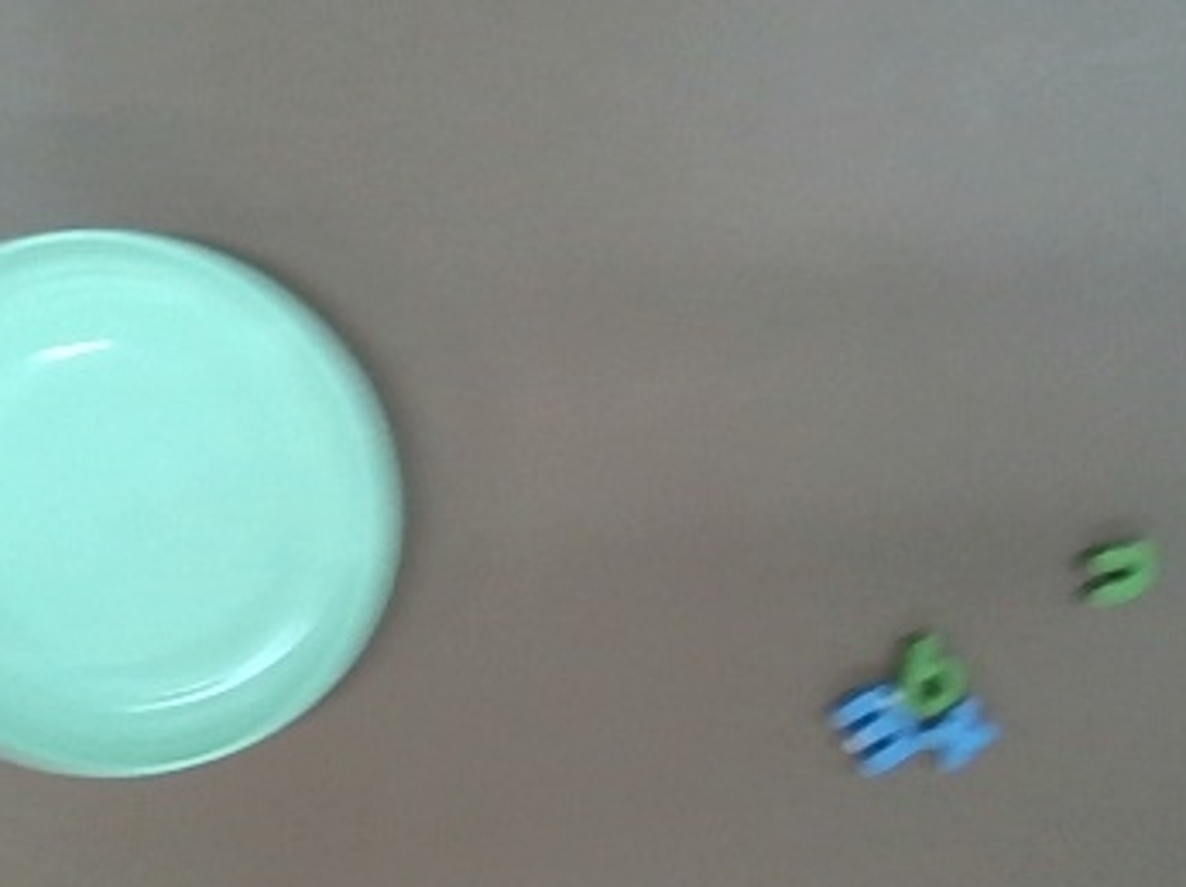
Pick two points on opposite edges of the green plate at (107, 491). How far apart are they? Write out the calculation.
Physical size ≈ 19.8 cm
Edge pixels: (102, 234), (102, 772)
Apparent size = 772 - 234 = 538 px
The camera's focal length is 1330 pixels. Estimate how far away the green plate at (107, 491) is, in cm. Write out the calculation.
Distance from the camera = focal length × physical size / apparent size = 1330 × 19.8 / 538 = 48.9 cm
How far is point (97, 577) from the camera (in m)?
0.501
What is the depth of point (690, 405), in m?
0.509
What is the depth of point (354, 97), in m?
0.463
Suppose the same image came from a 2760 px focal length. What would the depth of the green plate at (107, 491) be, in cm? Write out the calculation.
Distance from the camera = focal length × physical size / apparent size = 2760 × 19.8 / 538 = 101.6 cm
